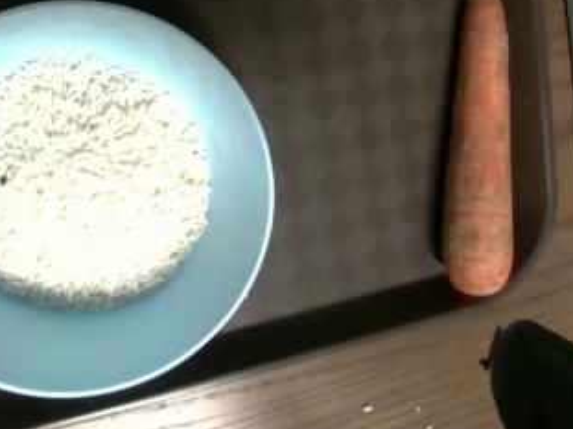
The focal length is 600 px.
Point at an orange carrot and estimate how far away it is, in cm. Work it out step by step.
Position in the image: (478, 196)
Endpoints: (452, 135), (509, 135)
Span in the image = 509 - 452 = 57 px
Physical span ~ 2.2 cm
Distance = focal length * physical span / span in the image = 600 * 2.2 / 57 = 23.2 cm
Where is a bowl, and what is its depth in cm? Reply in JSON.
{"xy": [39, 352], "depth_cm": 19.2}
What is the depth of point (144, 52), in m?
0.206
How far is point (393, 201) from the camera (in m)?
0.253
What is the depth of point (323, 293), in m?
0.250
